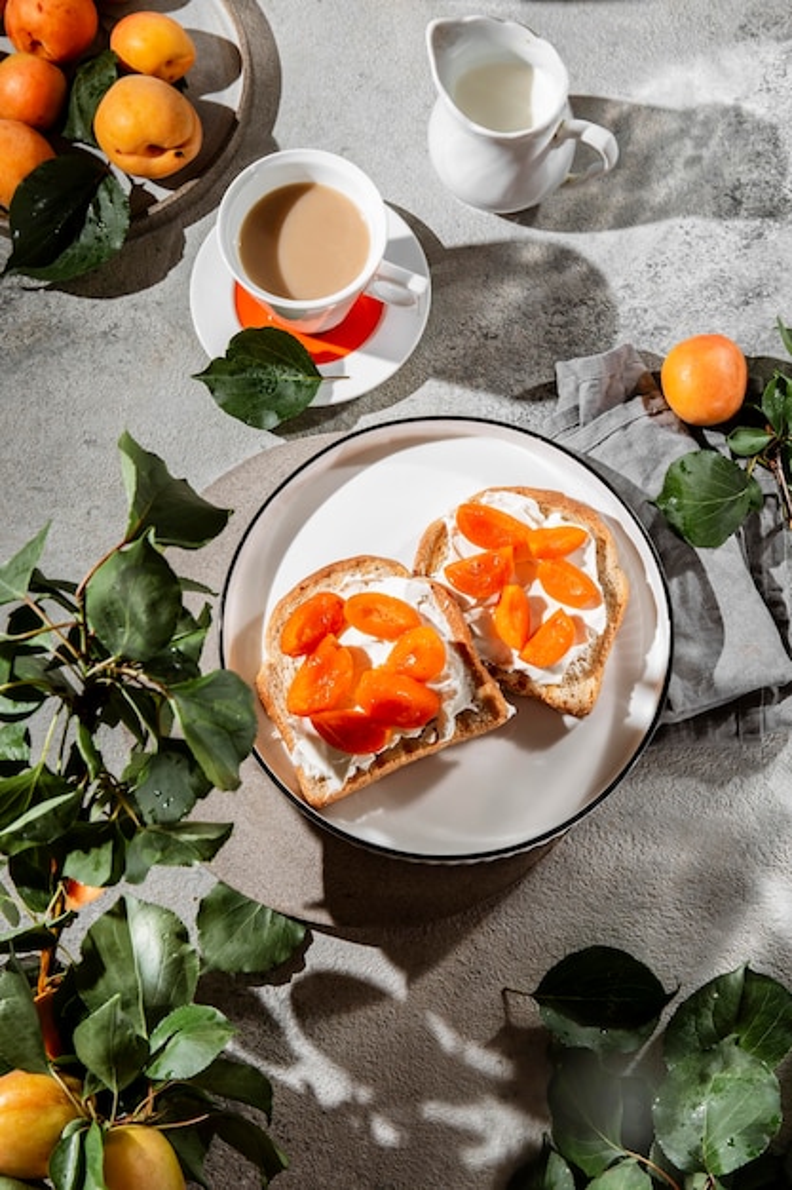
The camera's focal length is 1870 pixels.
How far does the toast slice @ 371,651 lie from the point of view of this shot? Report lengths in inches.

I'd estimate 33.8 in.

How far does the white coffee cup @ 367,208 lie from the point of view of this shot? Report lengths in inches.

I'd estimate 36.5 in.

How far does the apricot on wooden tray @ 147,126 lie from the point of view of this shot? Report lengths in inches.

I'd estimate 35.7 in.

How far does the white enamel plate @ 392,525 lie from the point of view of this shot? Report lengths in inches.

I'd estimate 36.1 in.

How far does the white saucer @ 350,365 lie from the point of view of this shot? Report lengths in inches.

I'd estimate 36.9 in.

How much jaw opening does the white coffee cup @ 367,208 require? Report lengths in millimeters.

I'd estimate 80 mm.

